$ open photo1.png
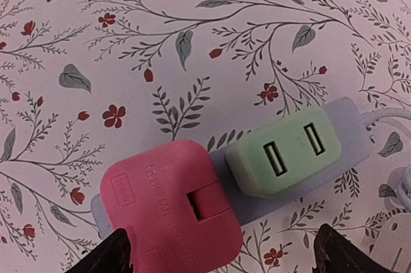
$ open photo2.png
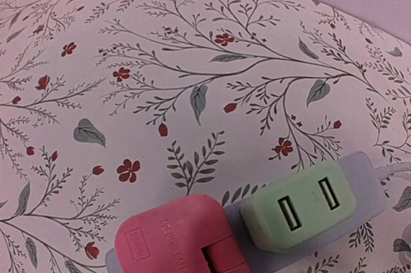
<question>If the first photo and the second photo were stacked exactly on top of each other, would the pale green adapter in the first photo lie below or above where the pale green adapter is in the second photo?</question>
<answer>Above.</answer>
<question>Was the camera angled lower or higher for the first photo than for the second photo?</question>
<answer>Lower.</answer>
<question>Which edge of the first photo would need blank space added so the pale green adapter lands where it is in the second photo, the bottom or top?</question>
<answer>Top.</answer>
